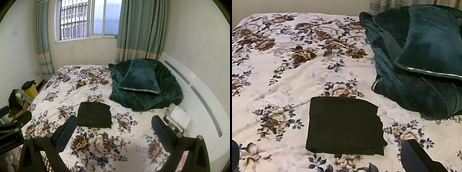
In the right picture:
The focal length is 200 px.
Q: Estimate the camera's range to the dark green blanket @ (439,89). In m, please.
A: Approximately 0.710 m.
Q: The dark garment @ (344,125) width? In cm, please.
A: About 29.5 cm across.
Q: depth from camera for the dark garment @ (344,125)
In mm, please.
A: 747 mm from the camera.
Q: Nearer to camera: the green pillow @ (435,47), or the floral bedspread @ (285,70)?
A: The nearer one is the green pillow.
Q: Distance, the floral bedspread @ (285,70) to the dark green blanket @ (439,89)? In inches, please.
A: approx 28.6 in
